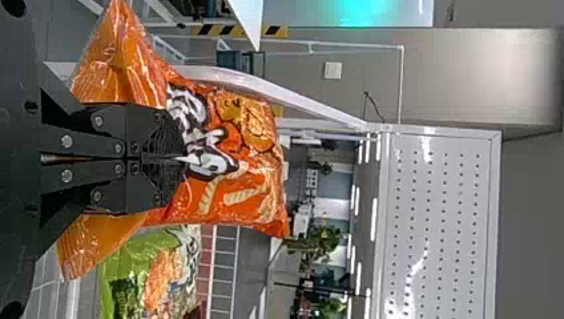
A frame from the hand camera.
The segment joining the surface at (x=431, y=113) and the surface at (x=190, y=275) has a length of 2.02 meters.
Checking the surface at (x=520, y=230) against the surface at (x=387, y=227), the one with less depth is the surface at (x=387, y=227).
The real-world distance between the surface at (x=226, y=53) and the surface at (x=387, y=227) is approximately 1.55 meters.
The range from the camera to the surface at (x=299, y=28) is 2.20 meters.
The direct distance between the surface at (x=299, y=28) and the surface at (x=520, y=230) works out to 2.30 meters.
